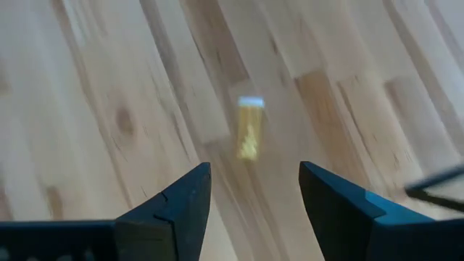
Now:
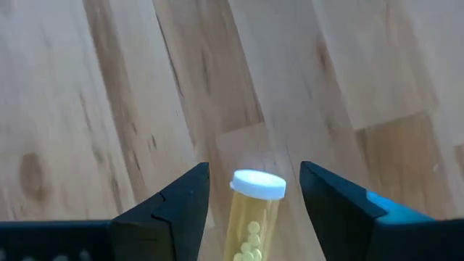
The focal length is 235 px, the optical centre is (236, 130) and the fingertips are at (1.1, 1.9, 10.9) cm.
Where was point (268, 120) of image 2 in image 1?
[252, 76]
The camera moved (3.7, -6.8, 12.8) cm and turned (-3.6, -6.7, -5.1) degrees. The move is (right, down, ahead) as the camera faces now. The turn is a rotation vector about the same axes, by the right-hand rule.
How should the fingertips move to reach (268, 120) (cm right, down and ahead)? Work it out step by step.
In image 1: (252, 76)
Lens distortion: small
With the camera's turn undone = (252, 76) rotated by (3.6, 6.7, 5.1) degrees = (286, 62)
Parallax in y = 62 - 120 = -58 px
Pixels from centre = 62 - 130 = -68 px
Depth = (focal length × move down - pixels from centre × move ahead) / parallax = (235 × (-6.8) - (-68) × 12.8) / (-58) = (-1598 - (-870.4)) / (-58) = -727.6 / (-58) = 12.5 cm
Right of the camera = (x - centre x) × depth / focal length = (268 - 236) × 12.5 / 235 = 1.7 cm
Down from the camera = (y - centre y) × depth / focal length = (120 - 130) × 12.5 / 235 = -0.5 cm
Offset = (right, down, depth) - fingertips = (1.7, -0.5, 12.5) - (1.1, 1.9, 10.9) = (0.6, -2.4, 1.6) cm
Between the fingers? no
